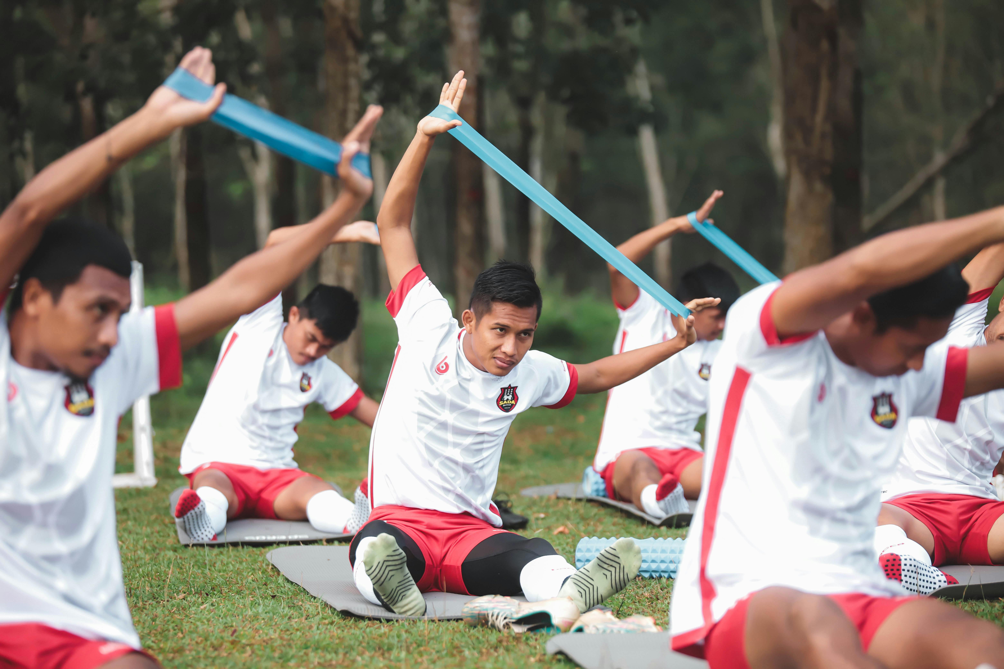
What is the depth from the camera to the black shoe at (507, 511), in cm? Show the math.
Edge pixels: (494, 495), (523, 528)
Physical size parallel to the image plane ~ 29.7 cm
Size in the image = sqrt((523 - 494)**2 + (528 - 495)**2) = 44 px
Focal length ~ 930 px
Depth = focal length * physical size / size in the image = 930 * 29.7 / 44 = 627.8 cm
